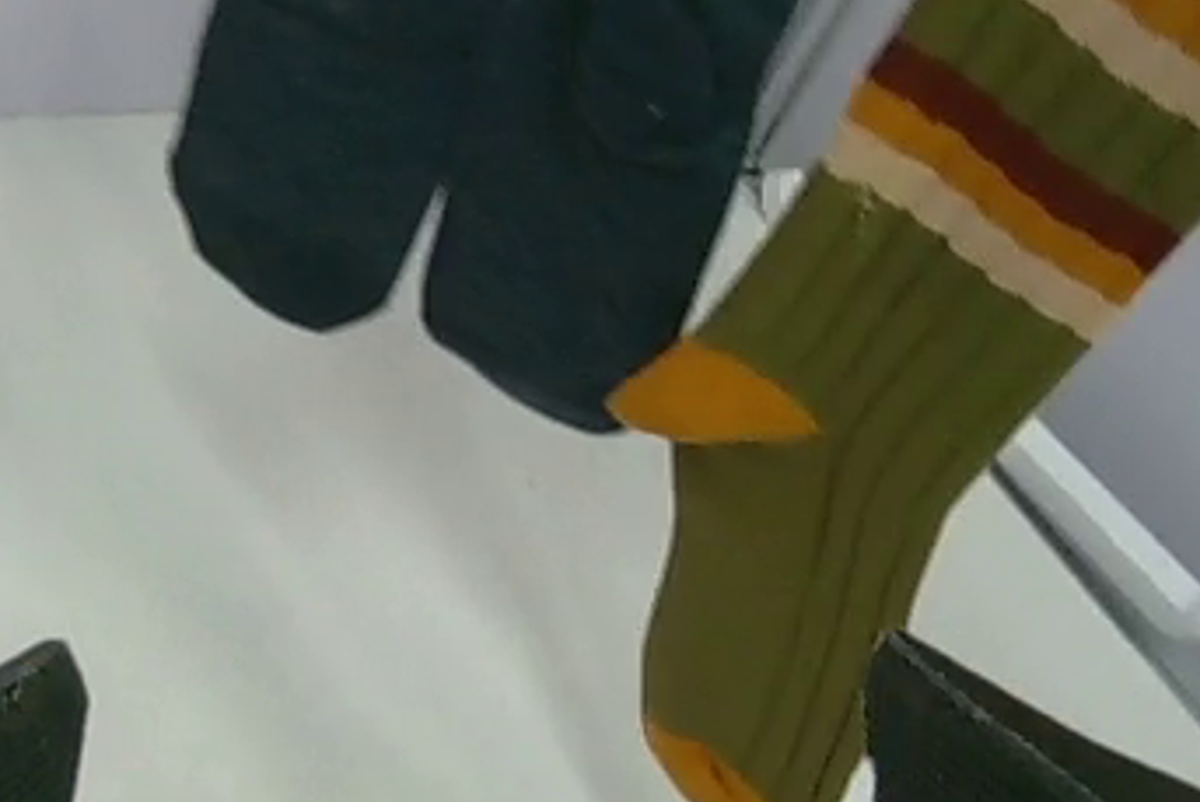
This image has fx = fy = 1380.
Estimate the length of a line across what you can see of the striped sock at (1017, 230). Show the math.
Real span ≈ 6.9 cm
Endpoints: (847, 117), (1127, 303)
Span in pixels = √((1127 - 847)² + (303 - 117)²) = 336 px
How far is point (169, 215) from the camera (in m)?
0.674
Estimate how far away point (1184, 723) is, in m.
0.689
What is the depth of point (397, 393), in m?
0.648
